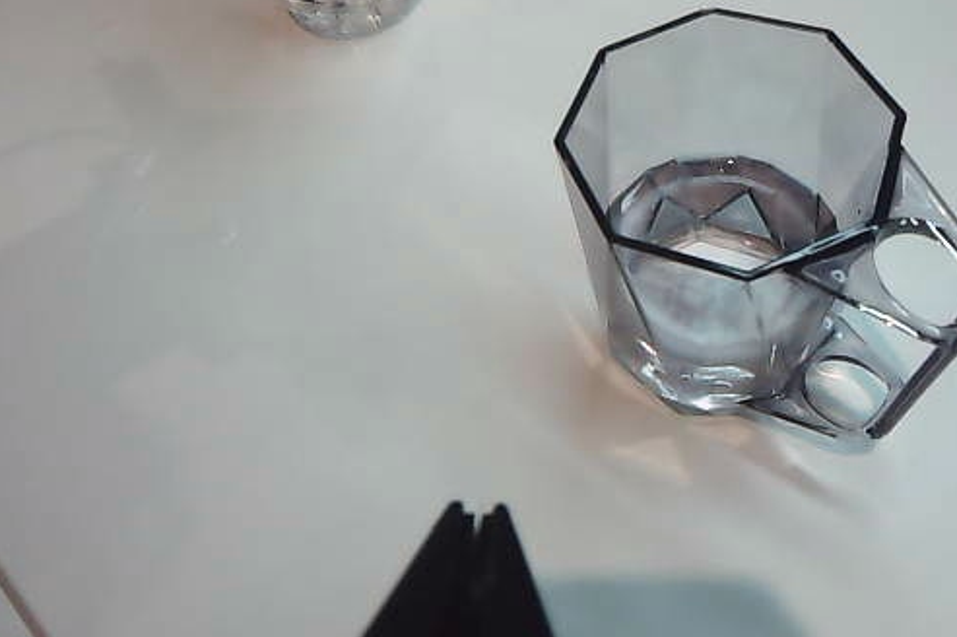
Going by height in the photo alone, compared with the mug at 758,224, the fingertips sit lower.
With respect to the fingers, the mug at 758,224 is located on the right.
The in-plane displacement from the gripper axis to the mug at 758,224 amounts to 67 mm to the right and 71 mm down.
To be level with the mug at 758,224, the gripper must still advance 174 mm.
